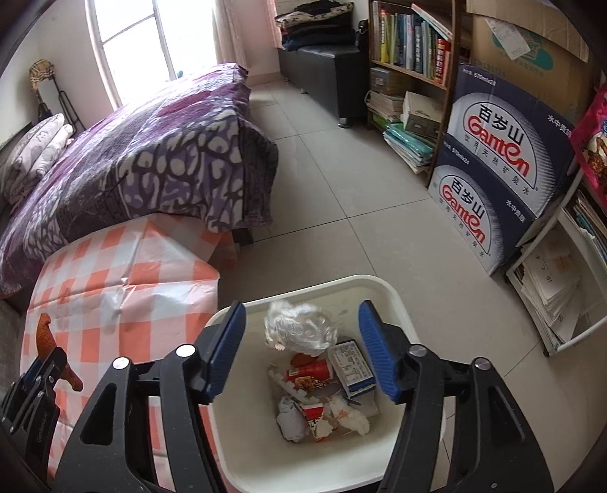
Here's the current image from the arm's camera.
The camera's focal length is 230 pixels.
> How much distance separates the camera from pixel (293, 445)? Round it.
31 cm.
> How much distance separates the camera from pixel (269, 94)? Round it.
152 cm.
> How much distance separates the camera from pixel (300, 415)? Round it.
34 cm.
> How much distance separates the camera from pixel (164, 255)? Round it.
32 cm.
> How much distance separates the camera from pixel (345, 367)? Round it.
34 cm.
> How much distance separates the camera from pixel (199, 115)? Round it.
42 cm.
